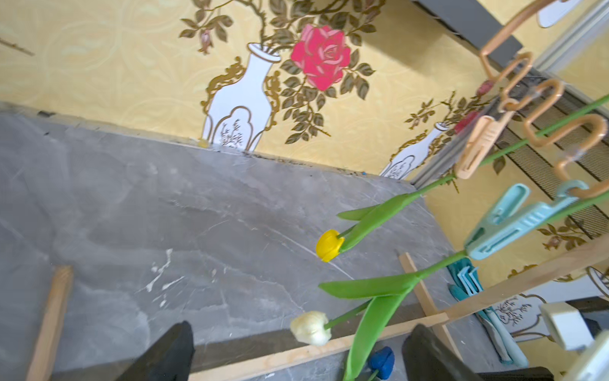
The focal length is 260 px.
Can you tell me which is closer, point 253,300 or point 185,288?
point 185,288

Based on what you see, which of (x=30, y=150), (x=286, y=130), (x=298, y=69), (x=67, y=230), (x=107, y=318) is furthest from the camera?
(x=286, y=130)

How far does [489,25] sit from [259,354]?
52.2 centimetres

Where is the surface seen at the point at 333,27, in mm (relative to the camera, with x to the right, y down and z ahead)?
(52, -272, 462)

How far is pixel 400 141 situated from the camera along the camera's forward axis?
2.451 ft

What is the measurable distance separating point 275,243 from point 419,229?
453 mm

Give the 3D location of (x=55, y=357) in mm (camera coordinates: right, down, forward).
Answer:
(-250, 157, 243)

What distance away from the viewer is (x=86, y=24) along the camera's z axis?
0.350 meters

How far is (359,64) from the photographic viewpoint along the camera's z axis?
1.738 feet

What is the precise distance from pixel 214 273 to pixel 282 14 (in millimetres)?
401

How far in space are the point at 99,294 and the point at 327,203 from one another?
0.437 meters

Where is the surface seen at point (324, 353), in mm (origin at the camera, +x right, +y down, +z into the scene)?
(26, 204, 339)

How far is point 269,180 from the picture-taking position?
21.74 inches

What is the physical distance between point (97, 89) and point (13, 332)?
341 mm

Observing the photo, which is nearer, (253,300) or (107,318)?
(107,318)

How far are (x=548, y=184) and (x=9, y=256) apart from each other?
0.996 metres

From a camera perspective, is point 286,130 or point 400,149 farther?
point 400,149

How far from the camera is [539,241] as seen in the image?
2.135ft

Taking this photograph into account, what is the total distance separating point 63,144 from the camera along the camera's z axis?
0.377 meters

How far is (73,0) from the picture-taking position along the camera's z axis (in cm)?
33.0

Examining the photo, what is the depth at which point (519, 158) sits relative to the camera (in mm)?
695

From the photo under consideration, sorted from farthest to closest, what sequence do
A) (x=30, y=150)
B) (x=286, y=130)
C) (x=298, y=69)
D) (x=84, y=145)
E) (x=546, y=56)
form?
1. (x=546, y=56)
2. (x=286, y=130)
3. (x=298, y=69)
4. (x=84, y=145)
5. (x=30, y=150)

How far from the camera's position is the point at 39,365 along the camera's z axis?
0.226 m
